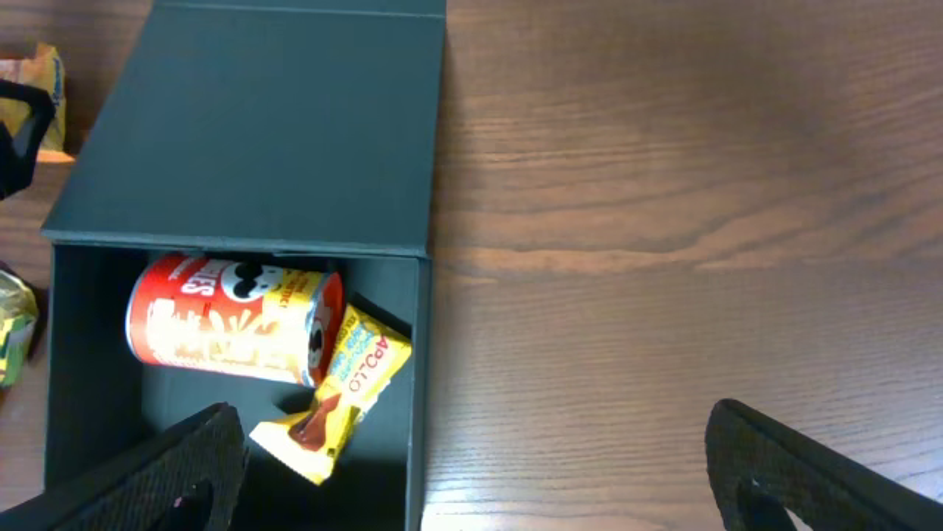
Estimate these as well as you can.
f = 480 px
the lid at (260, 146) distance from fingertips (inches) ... 9.4
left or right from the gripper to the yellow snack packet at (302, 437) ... left
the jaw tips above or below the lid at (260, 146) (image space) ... below
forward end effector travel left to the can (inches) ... 5.9
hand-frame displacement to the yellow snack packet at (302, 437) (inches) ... left by 4.1, then down by 6.0, then forward by 6.1
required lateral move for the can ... left
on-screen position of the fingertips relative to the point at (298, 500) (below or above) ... above
